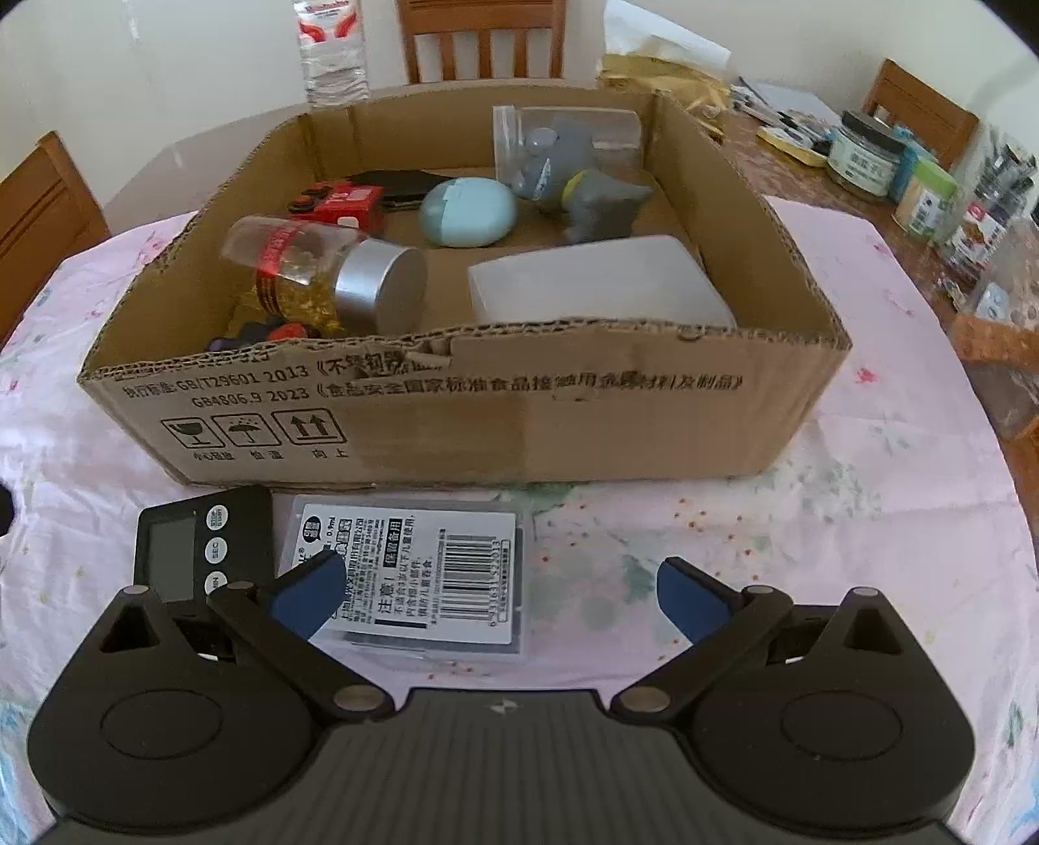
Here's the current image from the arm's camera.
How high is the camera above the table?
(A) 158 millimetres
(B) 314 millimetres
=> A
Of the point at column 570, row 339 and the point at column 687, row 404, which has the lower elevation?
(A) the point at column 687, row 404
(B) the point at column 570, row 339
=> A
